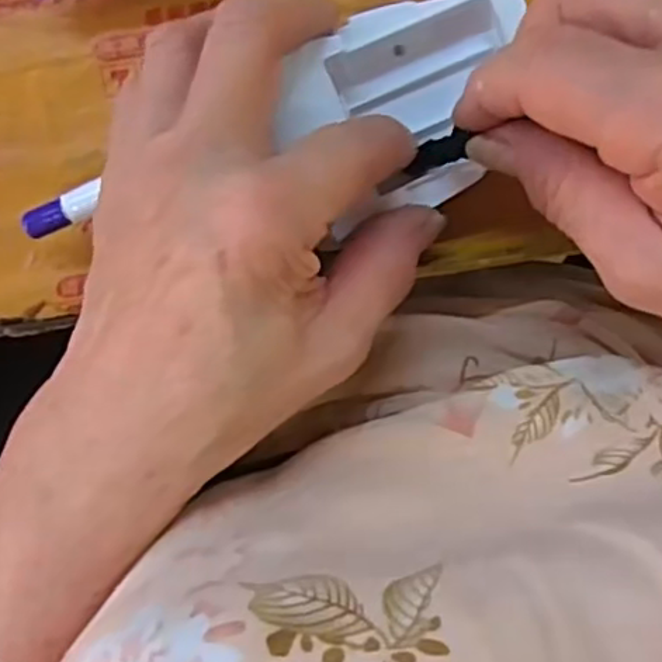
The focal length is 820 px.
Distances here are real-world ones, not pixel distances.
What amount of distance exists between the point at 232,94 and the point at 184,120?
0.014 m

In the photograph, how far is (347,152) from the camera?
0.213 m

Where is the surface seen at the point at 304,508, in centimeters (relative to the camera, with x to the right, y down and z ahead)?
(-0.8, 4.9, 23.2)

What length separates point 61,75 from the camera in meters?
0.272

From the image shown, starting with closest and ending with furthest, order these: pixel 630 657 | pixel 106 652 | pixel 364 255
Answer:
pixel 630 657
pixel 106 652
pixel 364 255

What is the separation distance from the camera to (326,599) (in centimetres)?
18.6

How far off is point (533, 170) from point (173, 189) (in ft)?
0.308

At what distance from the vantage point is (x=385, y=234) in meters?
0.238

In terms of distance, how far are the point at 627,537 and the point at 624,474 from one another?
0.036 metres

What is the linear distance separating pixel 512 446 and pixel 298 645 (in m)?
0.096

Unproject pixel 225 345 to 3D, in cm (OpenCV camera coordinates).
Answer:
(-2.6, 0.3, 19.8)

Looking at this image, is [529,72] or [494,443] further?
[494,443]

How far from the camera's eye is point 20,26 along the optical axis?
270 millimetres

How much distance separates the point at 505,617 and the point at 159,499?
93 mm

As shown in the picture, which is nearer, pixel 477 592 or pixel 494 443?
pixel 477 592

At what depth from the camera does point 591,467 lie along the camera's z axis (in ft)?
0.751

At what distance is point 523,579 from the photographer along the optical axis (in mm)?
185

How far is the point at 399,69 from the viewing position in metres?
0.262

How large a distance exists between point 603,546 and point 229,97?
0.456 ft

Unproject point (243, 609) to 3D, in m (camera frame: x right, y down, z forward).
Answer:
(-0.020, 0.061, 0.185)

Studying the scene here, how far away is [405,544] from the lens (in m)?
0.207

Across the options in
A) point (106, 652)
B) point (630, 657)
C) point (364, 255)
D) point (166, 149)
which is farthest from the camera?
point (364, 255)
